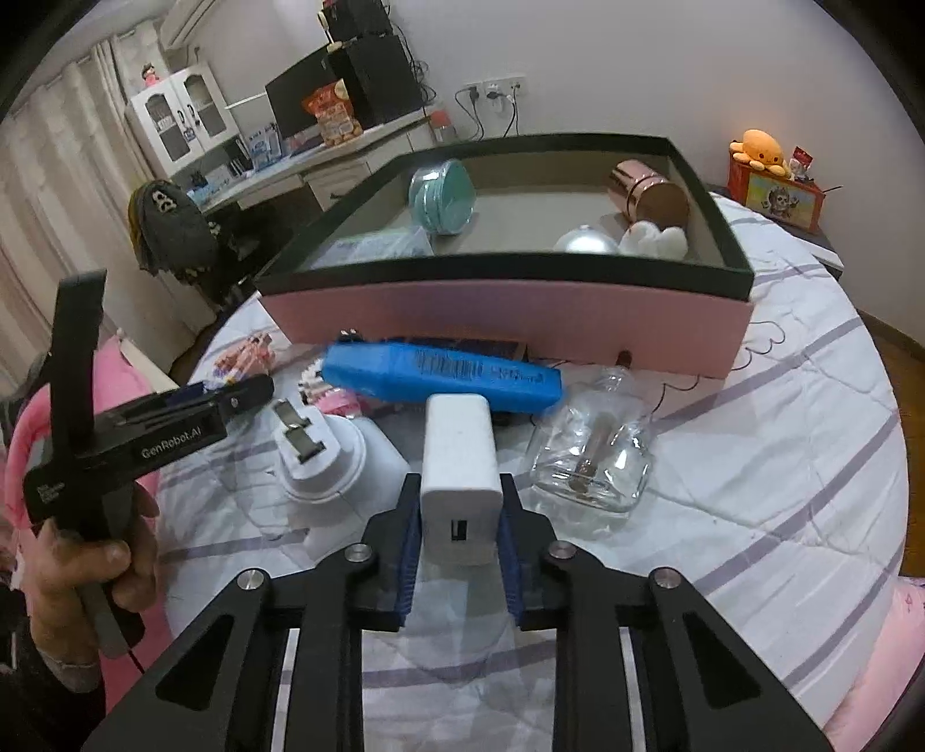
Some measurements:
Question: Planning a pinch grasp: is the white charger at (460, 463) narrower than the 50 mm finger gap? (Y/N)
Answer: Y

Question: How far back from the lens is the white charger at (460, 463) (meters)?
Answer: That's 0.102 m.

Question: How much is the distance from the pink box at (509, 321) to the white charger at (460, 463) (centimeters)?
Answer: That's roughly 8.2 cm.

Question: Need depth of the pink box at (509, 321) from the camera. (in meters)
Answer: It's roughly 0.160 m from the lens.

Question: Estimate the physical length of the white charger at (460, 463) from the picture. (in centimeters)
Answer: Somewhere around 6.0 cm.

